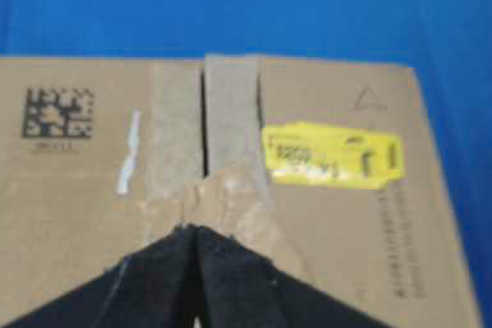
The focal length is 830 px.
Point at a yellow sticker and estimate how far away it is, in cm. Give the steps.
Position in the image: (304, 153)
Edge pixels: (264, 150), (402, 161)
Apparent size = √((402 − 264)² + (161 − 150)²) = 138 px
Real size ≈ 6.1 cm
Depth = focal length × real size ÷ apparent size = 830 × 6.1 ÷ 138 = 36.7 cm
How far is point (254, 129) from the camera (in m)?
0.356
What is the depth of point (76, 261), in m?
0.315
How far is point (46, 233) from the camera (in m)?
0.322
